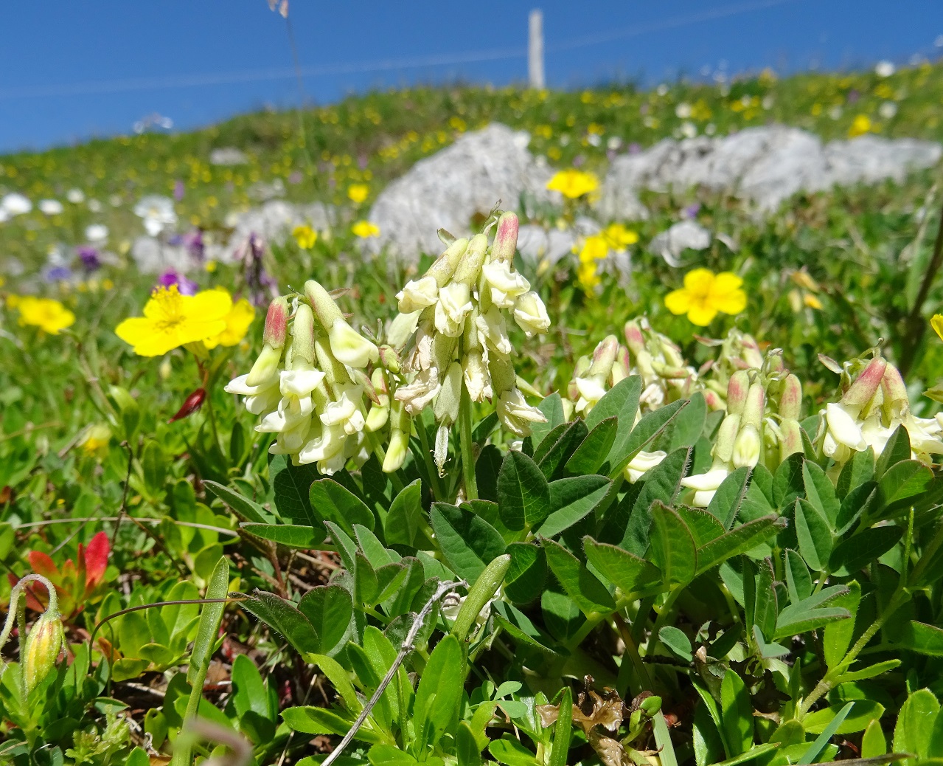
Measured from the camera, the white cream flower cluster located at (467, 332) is 14 centimeters away.
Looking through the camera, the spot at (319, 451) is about 14 centimeters away.
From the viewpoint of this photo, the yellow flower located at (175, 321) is 20 centimeters away.
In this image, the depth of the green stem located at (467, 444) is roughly 15 centimeters.
